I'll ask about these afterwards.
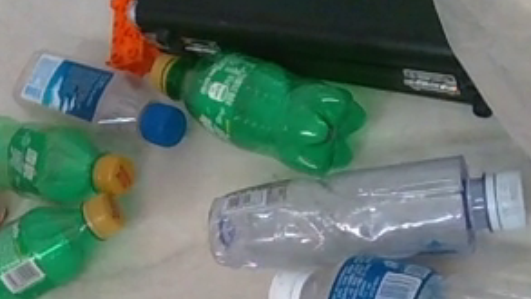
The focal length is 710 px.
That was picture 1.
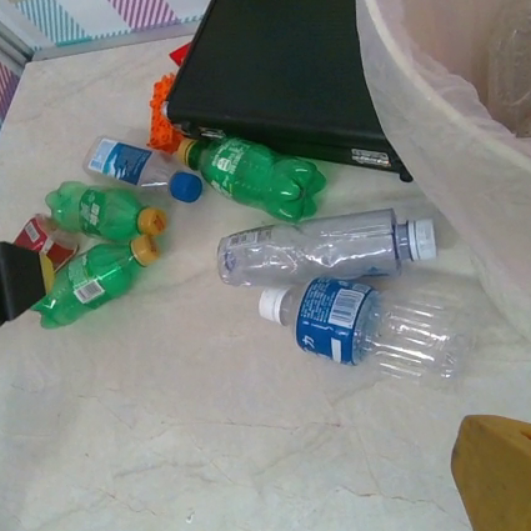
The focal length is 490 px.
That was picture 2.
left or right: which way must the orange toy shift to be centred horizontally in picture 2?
right
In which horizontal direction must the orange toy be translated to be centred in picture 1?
right
